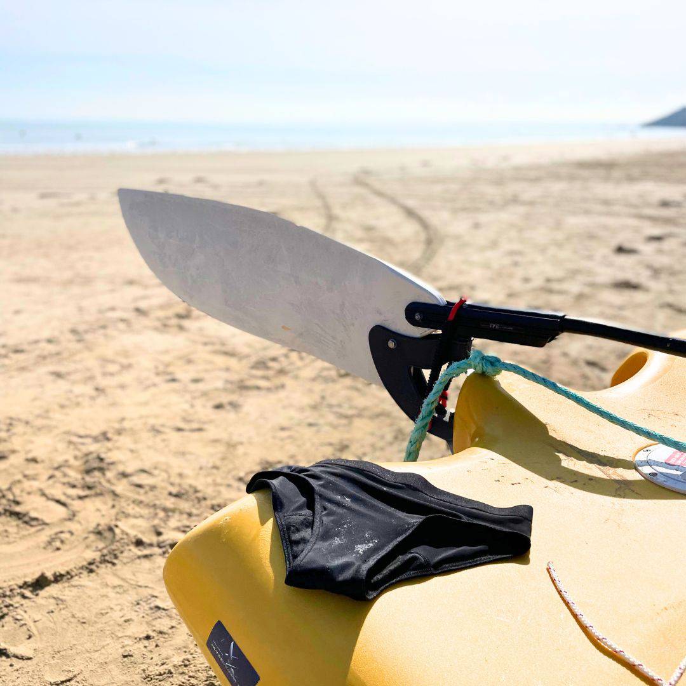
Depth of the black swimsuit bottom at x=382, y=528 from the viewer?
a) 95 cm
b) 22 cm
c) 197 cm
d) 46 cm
a)
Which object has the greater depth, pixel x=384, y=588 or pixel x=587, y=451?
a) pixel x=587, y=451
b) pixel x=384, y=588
a)
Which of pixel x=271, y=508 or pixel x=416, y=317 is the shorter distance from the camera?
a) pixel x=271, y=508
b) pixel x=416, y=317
a)
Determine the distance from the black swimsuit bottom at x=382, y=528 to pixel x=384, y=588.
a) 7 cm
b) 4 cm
a)
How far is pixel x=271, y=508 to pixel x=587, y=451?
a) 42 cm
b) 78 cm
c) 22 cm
a)
